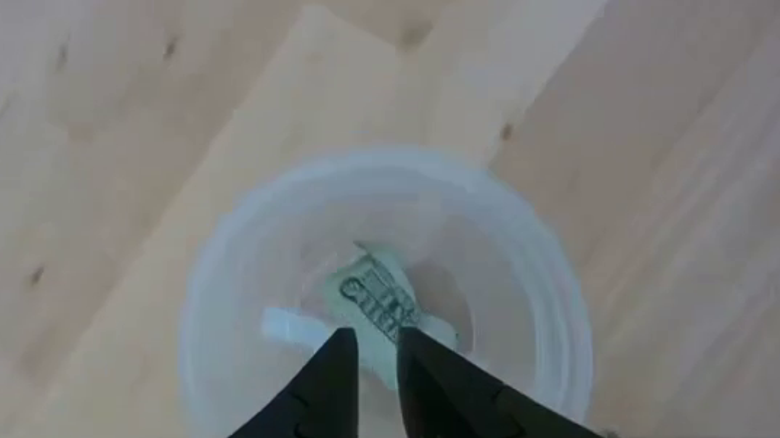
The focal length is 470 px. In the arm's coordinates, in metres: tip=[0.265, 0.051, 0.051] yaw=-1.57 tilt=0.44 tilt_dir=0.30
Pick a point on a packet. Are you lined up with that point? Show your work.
Packet: pixel (378, 296)
Spot straight below the gripper: (380, 325)
Error right in the image ≈ -0.001 m
Error up in the image ≈ 0.010 m
Image right, in the arm's axes = (cos(yaw), sin(yaw)) = (cos(-1.57), sin(-1.57)) = (0.001, -1.000)
Image up, in the arm's axes = (-sin(yaw), cos(yaw)) = (1.000, 0.001)
Move = error right × image right + error up × image up = -0.001 × (0.001, -1.000) + 0.010 × (1.000, 0.001) = (0.010, 0.001) m
Goal = tip + move = (0.265, 0.051) + (0.010, 0.001) = (0.275, 0.052) m
Distance to move = √(0.010² + 0.001²) = 0.010 m
Lined up (within 0.02 m)? 0.010 < 0.02, so yes
